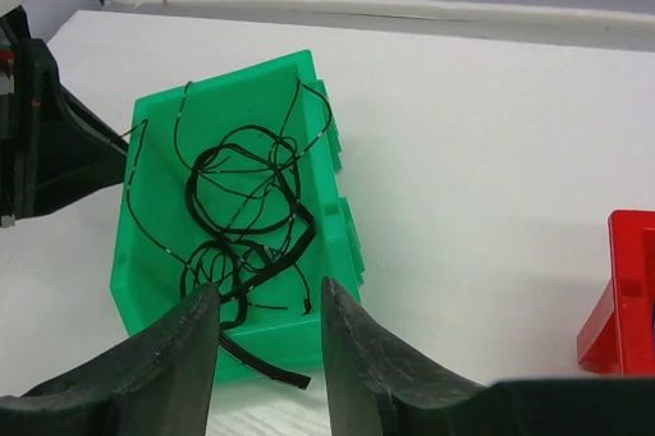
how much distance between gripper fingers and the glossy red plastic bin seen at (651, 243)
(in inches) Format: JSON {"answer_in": 6}
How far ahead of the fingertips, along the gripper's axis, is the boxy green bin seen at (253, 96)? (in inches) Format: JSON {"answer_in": 7}
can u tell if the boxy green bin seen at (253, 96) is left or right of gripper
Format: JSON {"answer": "left"}
